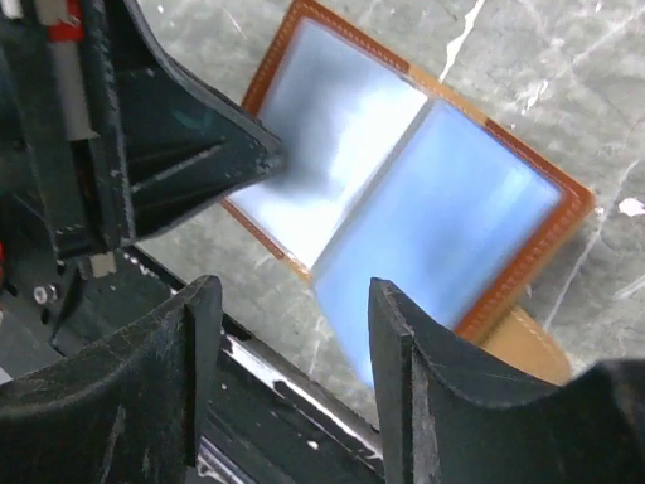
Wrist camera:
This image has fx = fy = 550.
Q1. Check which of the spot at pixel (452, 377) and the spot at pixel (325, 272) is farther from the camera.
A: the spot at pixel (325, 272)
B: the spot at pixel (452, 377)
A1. A

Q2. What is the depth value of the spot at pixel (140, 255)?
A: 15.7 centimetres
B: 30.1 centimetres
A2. B

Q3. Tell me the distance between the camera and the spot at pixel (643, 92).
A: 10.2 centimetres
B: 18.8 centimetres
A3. B

